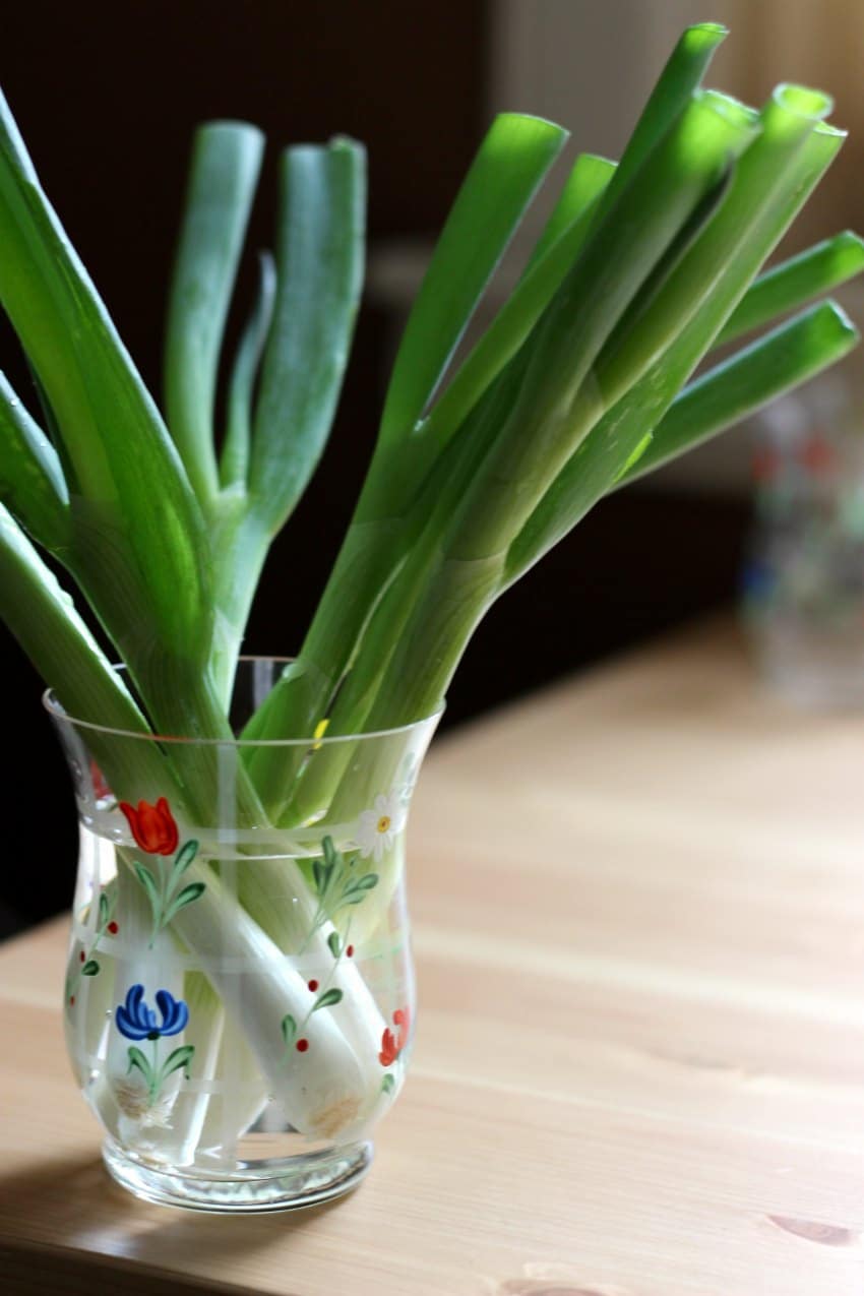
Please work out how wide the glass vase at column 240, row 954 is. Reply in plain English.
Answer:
It's about 3 inches across.
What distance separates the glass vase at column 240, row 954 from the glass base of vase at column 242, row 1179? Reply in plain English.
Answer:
Roughly 2 inches.
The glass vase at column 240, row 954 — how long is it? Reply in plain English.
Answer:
close to 5 inches
